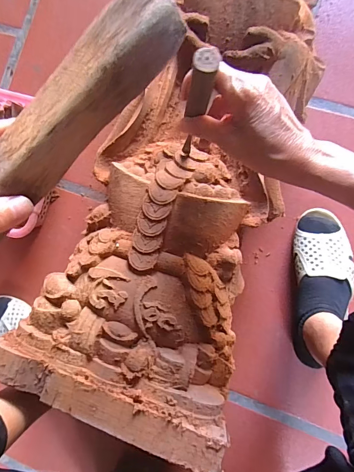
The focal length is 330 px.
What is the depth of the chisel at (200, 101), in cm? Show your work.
Endpoints: (212, 46), (182, 156)
True size ~ 11.6 cm
Apparent size = sqrt((212 - 182)**2 + (156 - 46)**2) = 114 px
Depth = focal length * true size / apparent size = 330 * 11.6 / 114 = 33.6 cm
